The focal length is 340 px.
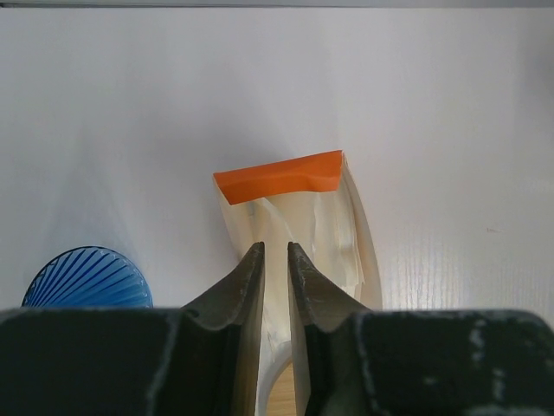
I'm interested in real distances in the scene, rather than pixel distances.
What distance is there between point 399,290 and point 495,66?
0.628 feet

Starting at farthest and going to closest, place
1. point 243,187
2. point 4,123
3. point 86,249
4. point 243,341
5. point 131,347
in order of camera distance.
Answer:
point 4,123 → point 86,249 → point 243,187 → point 243,341 → point 131,347

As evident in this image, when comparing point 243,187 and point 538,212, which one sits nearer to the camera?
point 243,187

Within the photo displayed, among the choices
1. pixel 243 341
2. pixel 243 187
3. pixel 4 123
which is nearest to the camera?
pixel 243 341

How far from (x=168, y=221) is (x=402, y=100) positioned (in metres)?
0.205

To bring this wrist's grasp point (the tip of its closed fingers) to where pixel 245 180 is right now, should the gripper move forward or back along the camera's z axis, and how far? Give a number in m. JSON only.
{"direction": "back", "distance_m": 0.022}

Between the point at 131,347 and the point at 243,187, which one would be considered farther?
the point at 243,187

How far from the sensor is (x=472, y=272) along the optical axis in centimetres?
26.5

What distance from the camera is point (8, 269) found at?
0.261 metres

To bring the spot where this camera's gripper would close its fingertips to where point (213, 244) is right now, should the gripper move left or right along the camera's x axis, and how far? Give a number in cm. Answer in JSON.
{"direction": "left", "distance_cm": 5.0}

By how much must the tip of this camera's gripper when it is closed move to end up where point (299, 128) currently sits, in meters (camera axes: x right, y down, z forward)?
(0.017, -0.081, 0.113)

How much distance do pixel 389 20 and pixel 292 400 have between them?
0.990 feet

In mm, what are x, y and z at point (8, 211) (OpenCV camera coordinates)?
(-211, 0, 260)

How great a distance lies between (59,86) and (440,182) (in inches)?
12.03

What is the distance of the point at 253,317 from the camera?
0.086m

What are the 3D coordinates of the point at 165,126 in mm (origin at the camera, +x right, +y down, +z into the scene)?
(-88, -65, 261)

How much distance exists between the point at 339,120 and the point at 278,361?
193 millimetres

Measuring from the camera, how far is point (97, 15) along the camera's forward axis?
10.18 inches

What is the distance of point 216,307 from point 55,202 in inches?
9.51

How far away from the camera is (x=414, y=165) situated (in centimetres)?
26.4

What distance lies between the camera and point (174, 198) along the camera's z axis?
26.2 centimetres

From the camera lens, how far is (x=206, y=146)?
26.2 cm

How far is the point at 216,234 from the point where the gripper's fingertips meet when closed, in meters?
0.123

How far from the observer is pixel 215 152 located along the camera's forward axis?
10.31 inches

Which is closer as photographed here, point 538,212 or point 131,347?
point 131,347

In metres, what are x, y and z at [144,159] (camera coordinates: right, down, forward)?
(-0.105, -0.039, 0.261)

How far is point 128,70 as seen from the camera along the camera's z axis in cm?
26.0
